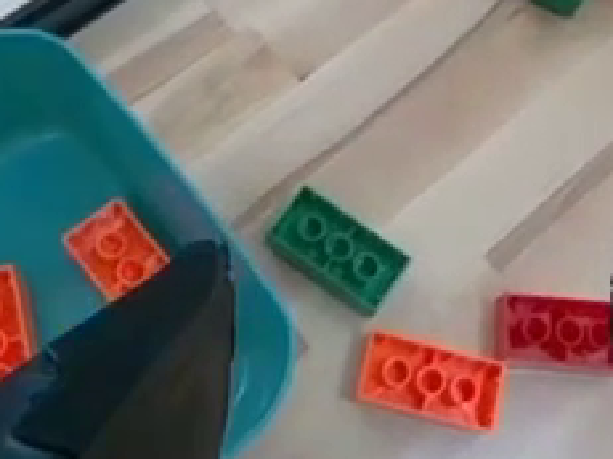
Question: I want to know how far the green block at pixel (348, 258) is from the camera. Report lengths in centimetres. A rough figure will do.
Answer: 41 centimeters

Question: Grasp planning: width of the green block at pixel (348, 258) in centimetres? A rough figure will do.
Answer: 4 centimeters

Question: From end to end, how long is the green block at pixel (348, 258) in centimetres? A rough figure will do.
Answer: 6 centimeters

